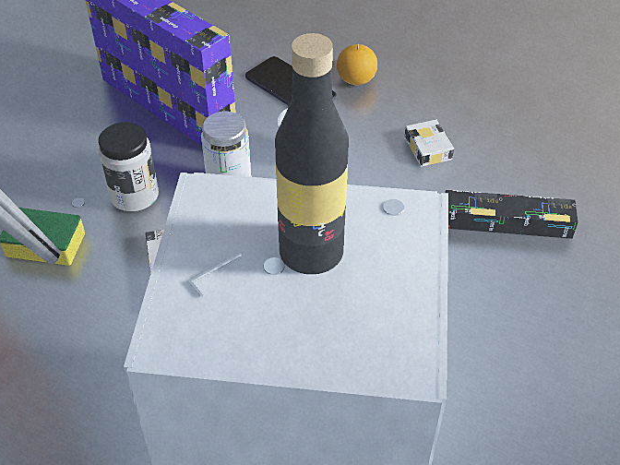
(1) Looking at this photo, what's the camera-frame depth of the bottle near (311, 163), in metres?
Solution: 0.69
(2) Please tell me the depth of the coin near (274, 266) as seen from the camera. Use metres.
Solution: 0.80
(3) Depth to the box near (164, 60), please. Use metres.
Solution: 1.35
